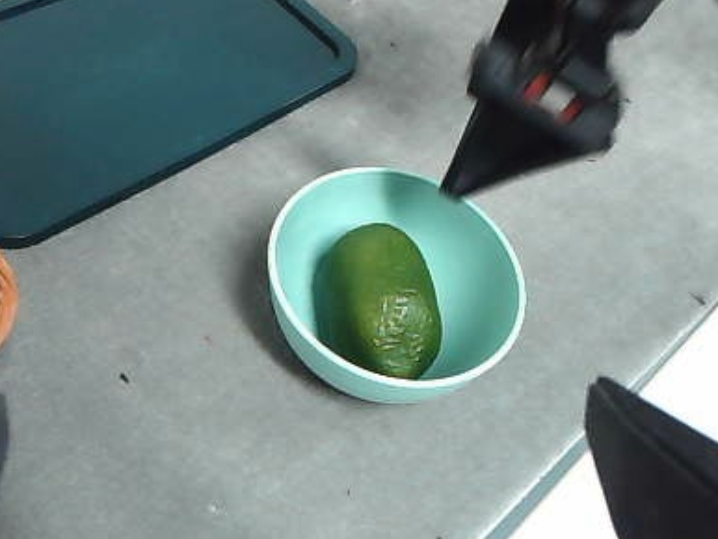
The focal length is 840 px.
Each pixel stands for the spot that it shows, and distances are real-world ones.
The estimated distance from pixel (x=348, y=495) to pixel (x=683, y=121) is 356 mm.
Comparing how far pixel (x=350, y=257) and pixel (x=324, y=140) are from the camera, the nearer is pixel (x=350, y=257).
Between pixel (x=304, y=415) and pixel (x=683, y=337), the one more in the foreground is pixel (x=304, y=415).
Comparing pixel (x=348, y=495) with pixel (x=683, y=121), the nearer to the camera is pixel (x=348, y=495).
